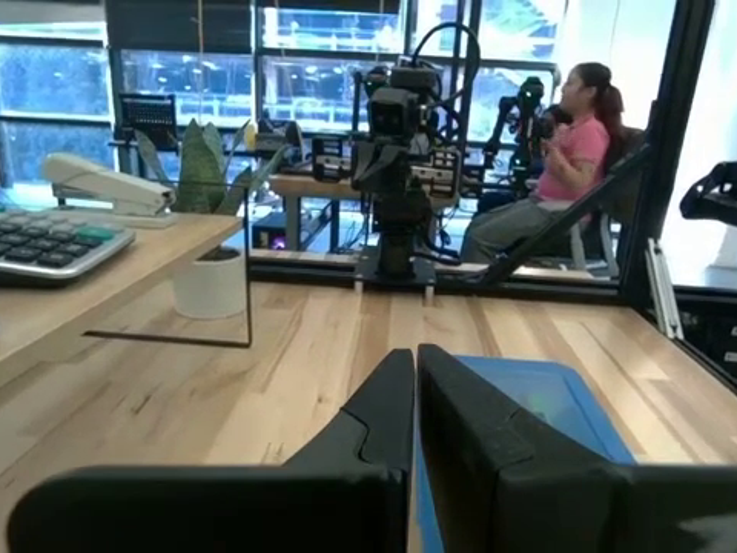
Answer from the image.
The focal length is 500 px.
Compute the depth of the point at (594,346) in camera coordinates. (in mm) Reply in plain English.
It's 618mm away.
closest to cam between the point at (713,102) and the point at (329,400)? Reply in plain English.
The point at (329,400).
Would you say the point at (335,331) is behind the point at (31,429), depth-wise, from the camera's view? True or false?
true
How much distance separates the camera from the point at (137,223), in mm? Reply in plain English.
Close to 446mm.
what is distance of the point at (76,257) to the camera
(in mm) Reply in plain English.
Roughly 306mm.
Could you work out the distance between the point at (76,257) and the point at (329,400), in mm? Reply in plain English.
About 253mm.
